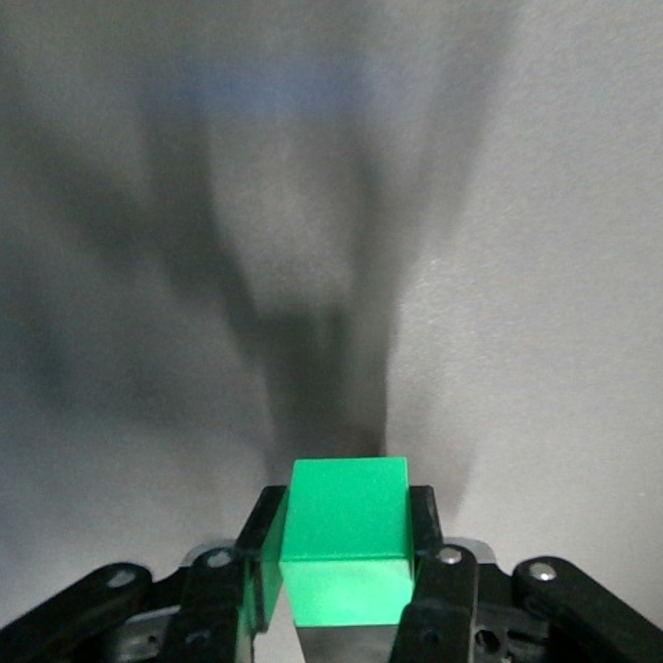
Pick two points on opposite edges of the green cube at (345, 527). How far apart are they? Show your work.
Real size: about 4.5 cm
Endpoints: (344, 458), (348, 624)
Apparent size = sqrt((348 - 344)^2 + (624 - 458)^2) = 166 px
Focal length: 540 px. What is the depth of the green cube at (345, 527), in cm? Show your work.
Distance from the camera = focal length * real size / apparent size = 540 * 4.5 / 166 = 14.6 cm
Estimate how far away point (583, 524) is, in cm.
23.9
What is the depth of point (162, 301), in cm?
16.2
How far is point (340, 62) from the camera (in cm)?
12.5
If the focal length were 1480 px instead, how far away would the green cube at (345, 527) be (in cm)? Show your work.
Distance from the camera = focal length * real size / apparent size = 1480 * 4.5 / 166 = 40.1 cm
